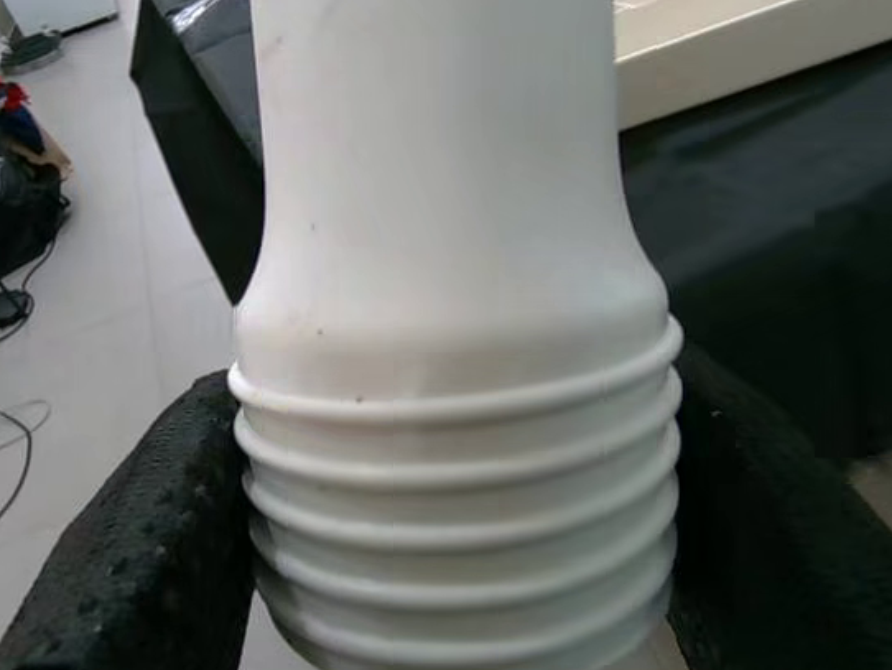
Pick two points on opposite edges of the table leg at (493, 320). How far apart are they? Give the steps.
Actual size ≈ 4.7 cm
Edges: (236, 320), (675, 320)
Size in pixels = 675 - 236 = 439 px
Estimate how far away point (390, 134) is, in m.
0.061
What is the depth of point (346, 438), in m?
0.064
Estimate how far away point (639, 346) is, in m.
0.065
